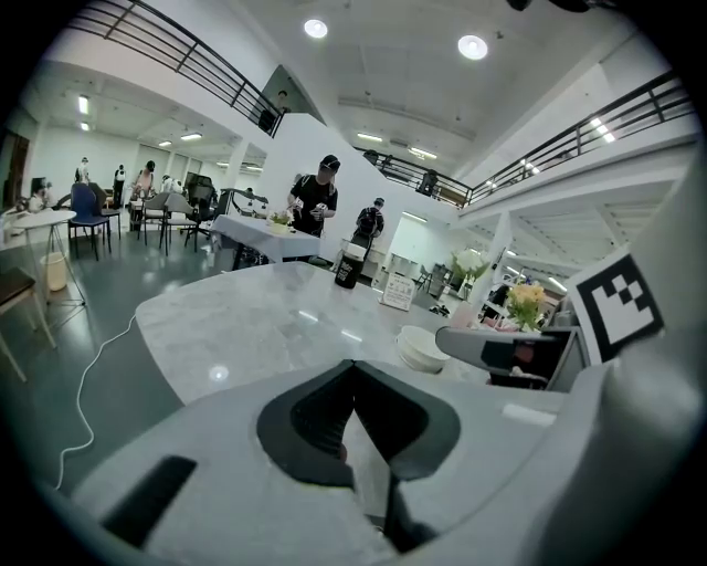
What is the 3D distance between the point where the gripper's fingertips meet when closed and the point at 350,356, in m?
0.19

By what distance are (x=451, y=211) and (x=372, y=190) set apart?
2.75 metres

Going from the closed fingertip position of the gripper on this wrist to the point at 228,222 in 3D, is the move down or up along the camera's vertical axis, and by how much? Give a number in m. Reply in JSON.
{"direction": "up", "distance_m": 0.513}

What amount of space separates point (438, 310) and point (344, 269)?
2.99m

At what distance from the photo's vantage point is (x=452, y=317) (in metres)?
0.54

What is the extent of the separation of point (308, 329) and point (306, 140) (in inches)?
186.13

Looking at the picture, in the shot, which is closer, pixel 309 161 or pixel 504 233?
pixel 504 233

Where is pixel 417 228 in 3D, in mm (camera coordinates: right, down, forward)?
(2046, -1642, 5139)

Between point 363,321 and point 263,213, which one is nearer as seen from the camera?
point 363,321

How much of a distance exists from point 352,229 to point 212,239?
2840mm

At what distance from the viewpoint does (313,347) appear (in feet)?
0.89

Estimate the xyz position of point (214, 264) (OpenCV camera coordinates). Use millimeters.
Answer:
(-1315, -132, 1315)

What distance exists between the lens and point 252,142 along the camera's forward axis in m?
3.03

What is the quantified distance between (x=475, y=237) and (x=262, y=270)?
20.448ft

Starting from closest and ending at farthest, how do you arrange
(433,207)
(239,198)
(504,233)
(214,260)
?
(214,260), (504,233), (239,198), (433,207)

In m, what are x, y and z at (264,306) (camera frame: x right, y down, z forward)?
(-0.189, 0.060, 0.328)

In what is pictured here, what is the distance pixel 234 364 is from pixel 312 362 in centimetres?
11.2

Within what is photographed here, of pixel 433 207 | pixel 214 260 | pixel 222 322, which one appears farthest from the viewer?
pixel 433 207

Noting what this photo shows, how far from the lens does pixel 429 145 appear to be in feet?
16.28

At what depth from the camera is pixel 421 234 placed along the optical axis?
5151mm

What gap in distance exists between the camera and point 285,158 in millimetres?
3474

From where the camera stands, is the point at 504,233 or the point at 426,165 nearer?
the point at 504,233

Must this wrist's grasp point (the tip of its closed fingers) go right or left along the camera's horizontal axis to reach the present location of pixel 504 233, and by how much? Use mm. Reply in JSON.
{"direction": "right", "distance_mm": 2680}

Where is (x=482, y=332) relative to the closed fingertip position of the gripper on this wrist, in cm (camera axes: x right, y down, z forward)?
(9.8, -0.9, 0.5)

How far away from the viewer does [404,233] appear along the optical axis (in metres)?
5.21

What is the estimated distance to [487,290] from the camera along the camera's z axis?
8.051ft

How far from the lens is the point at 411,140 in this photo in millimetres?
5119
